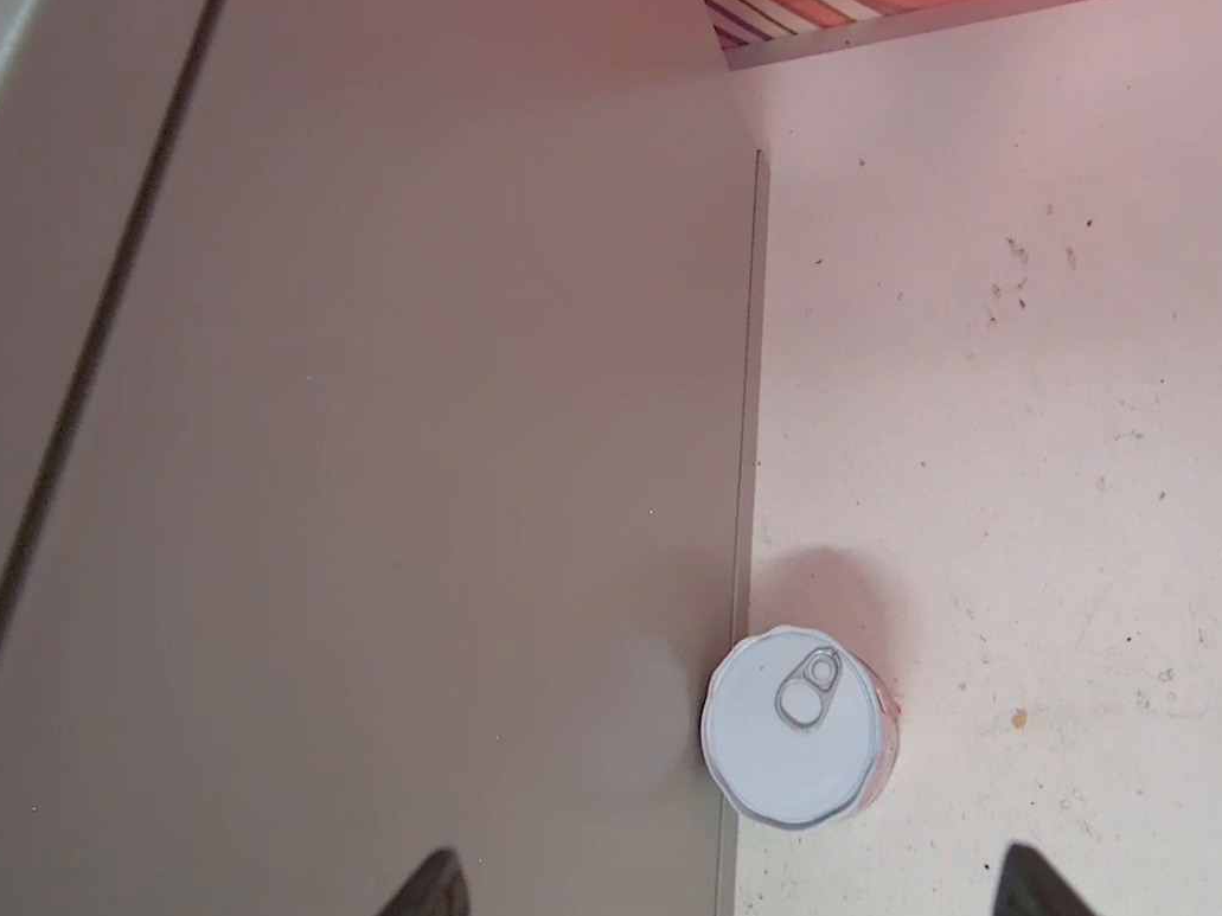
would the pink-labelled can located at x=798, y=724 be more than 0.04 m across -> yes
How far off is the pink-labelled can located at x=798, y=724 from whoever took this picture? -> approximately 0.324 m
